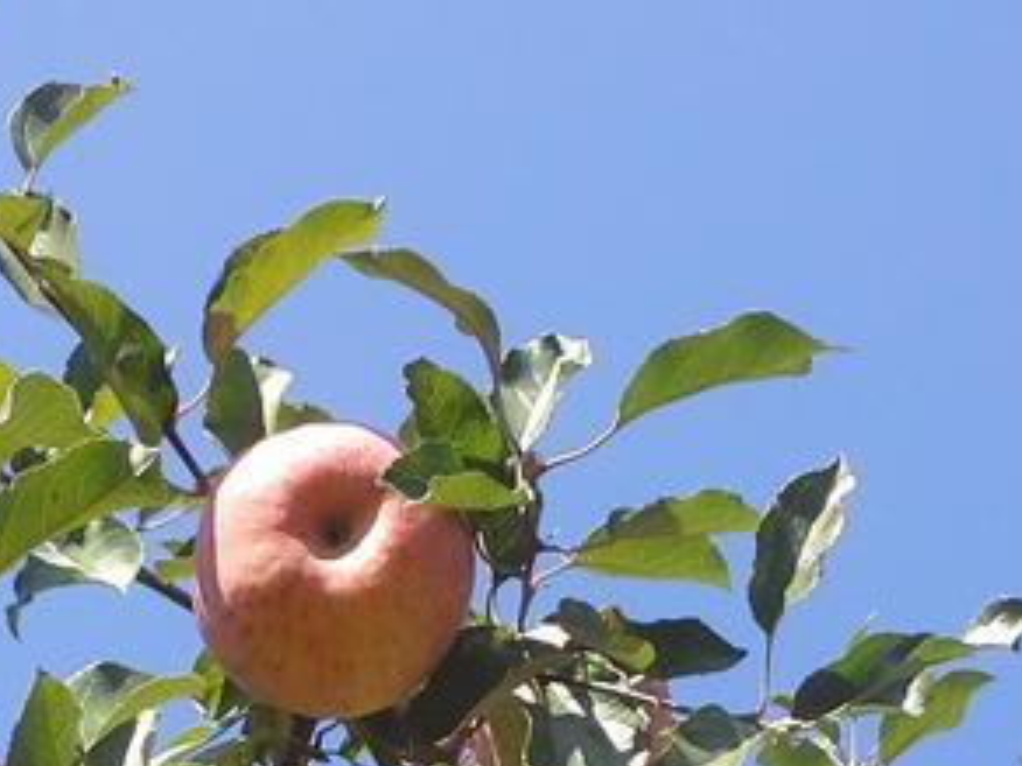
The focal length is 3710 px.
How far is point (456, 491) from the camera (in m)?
1.125
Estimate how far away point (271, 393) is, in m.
1.254
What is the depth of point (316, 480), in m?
1.157
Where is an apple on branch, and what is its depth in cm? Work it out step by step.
Position in the image: (327, 575)
Edge pixels: (271, 438), (386, 708)
Size in the image = √((386 − 271)² + (708 − 438)²) = 293 px
Real size ≈ 9.1 cm
Distance from the camera = focal length × real size / size in the image = 3710 × 9.1 / 293 = 115.2 cm
